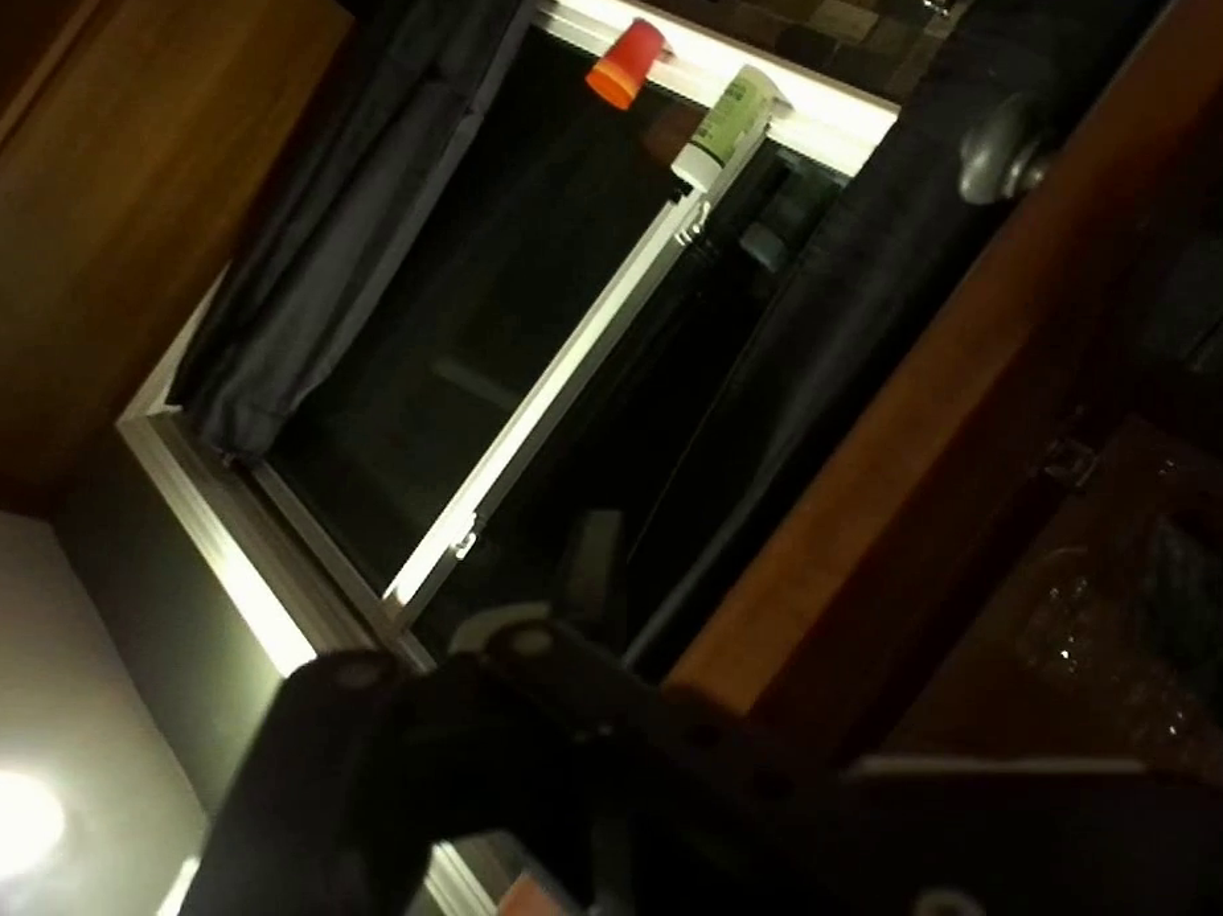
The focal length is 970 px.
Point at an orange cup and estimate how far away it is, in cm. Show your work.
Position in the image: (624, 62)
Edge pixels: (601, 99), (657, 29)
Apparent span = sqrt((657 - 601)^2 + (99 - 29)^2) = 90 px
True span: about 13.5 cm
Depth = focal length * true span / apparent span = 970 * 13.5 / 90 = 145.5 cm
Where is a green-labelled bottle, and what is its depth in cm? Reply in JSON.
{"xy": [725, 127], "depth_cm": 135.3}
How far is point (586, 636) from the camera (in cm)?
12.3
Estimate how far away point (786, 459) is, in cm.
108.3
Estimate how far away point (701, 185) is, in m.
1.358
